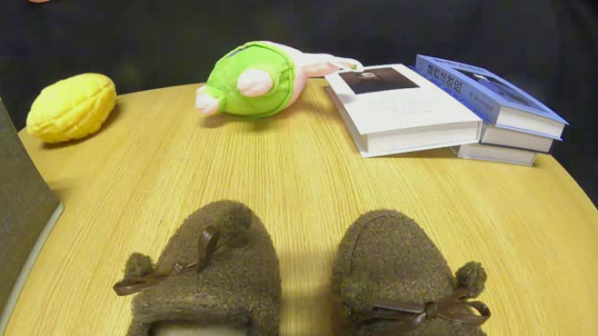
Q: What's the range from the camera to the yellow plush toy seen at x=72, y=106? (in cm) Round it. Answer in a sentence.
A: The camera sees the yellow plush toy seen at x=72, y=106 at a depth of 36 centimeters.
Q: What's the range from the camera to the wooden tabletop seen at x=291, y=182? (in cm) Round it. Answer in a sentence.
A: The camera sees the wooden tabletop seen at x=291, y=182 at a depth of 32 centimeters.
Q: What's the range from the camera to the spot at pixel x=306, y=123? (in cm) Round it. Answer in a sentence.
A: The camera sees the spot at pixel x=306, y=123 at a depth of 43 centimeters.
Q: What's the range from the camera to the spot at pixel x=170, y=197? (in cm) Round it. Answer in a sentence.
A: The camera sees the spot at pixel x=170, y=197 at a depth of 30 centimeters.
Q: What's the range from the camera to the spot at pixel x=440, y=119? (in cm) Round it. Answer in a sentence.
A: The camera sees the spot at pixel x=440, y=119 at a depth of 34 centimeters.
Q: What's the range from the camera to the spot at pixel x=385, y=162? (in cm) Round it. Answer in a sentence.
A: The camera sees the spot at pixel x=385, y=162 at a depth of 36 centimeters.
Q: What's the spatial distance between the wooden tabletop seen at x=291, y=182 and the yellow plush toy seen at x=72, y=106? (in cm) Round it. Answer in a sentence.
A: The estimated distance from the yellow plush toy seen at x=72, y=106 to the wooden tabletop seen at x=291, y=182 is 37 centimeters.
